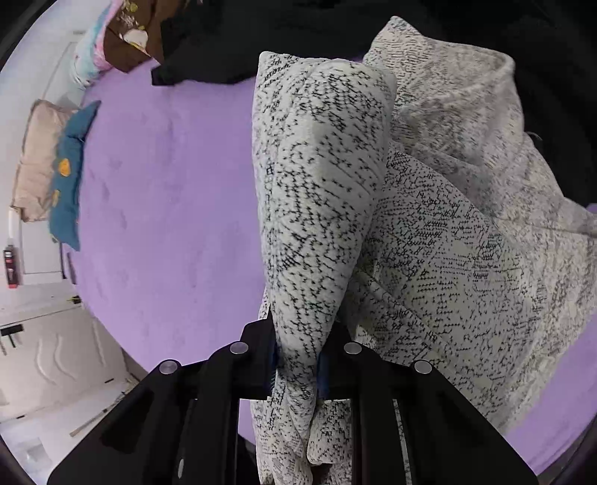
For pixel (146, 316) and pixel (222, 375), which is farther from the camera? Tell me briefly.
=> Looks like pixel (146, 316).
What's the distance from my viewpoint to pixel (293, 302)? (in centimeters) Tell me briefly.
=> Around 8.7 centimeters.
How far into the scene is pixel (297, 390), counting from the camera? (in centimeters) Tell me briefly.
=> Somewhere near 9.1 centimeters.
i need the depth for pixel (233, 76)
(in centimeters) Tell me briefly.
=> Pixel (233, 76) sits about 29.1 centimeters away.
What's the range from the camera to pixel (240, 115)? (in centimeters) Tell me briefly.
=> Around 31.1 centimeters.
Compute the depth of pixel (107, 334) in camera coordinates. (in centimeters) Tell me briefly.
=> Estimated at 142.2 centimeters.
